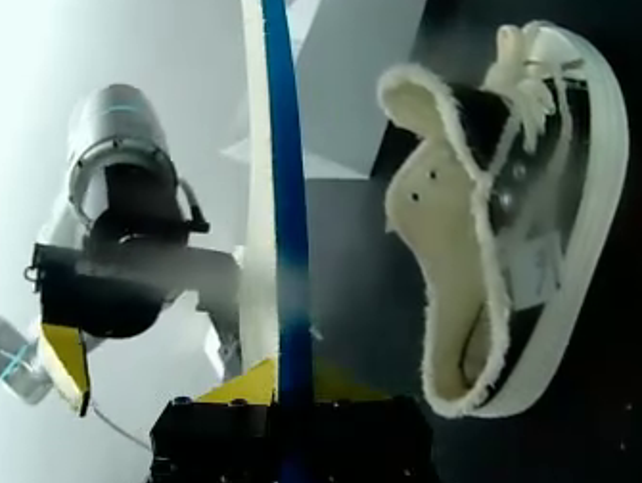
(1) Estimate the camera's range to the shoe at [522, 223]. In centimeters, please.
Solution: It's roughly 17.5 cm from the lens.
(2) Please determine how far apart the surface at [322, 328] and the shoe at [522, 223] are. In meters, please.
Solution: ~0.331 m
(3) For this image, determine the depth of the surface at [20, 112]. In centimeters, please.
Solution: It's about 124.8 cm away.
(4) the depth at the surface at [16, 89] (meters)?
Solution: Estimated at 1.232 m.
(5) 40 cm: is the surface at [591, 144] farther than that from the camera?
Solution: no
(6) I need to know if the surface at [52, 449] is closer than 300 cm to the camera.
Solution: yes
